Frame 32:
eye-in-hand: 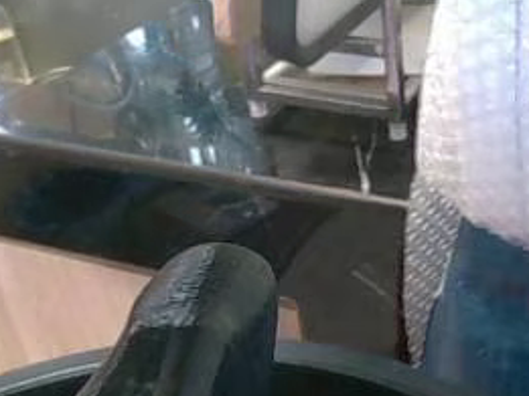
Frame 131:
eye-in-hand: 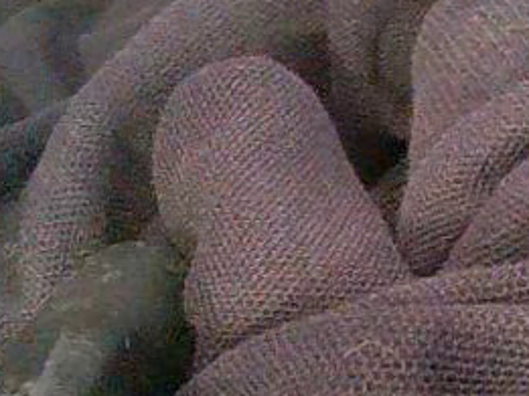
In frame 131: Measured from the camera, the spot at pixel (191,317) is 0.087 metres away.
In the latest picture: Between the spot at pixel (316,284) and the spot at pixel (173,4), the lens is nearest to the spot at pixel (316,284).
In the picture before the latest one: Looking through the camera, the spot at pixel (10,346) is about 0.753 metres away.
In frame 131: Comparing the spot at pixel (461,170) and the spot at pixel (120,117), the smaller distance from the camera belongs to the spot at pixel (461,170).
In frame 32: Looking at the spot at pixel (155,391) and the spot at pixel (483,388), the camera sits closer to the spot at pixel (155,391).
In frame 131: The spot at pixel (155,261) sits 0.093 metres from the camera.
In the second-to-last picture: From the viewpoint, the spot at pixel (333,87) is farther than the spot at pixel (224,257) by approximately 0.478 metres.
